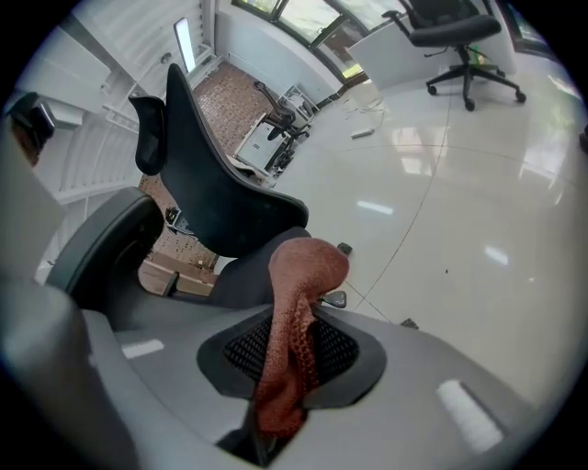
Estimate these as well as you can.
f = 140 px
**Is the spot at 226,172 out past 10 cm from the camera?**
Yes.

**Quick one: the spot at 379,232 or the reddish cloth at 297,302, which is farther out from the camera?**
spot at 379,232

**Can you tell if the spot at 326,218 is closer to the camera than the spot at 400,221?**
No.

**Which is more close to camera, the spot at 297,135 or the spot at 202,137?**
spot at 202,137

**is the camera less than 130 cm away from the spot at 367,132**
Yes.

